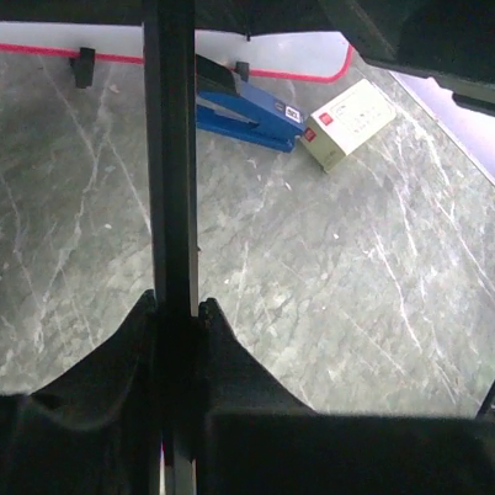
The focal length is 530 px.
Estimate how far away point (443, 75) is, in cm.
13.9
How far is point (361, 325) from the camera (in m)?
0.486
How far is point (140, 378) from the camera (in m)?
0.087
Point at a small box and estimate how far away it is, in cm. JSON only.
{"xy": [347, 122], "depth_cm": 54.3}
